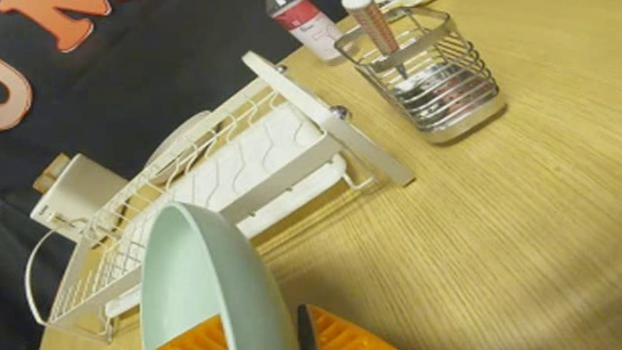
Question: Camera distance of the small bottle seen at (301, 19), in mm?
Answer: The camera is 476 mm from the small bottle seen at (301, 19).

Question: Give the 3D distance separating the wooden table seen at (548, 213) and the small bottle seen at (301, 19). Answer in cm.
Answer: About 42.9 cm apart.

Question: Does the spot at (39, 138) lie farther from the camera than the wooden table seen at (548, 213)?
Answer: yep

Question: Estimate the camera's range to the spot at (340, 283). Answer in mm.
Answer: 229 mm or so.

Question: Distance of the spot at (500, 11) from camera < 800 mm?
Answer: yep

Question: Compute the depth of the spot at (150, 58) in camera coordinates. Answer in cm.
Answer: I'd estimate 72.4 cm.

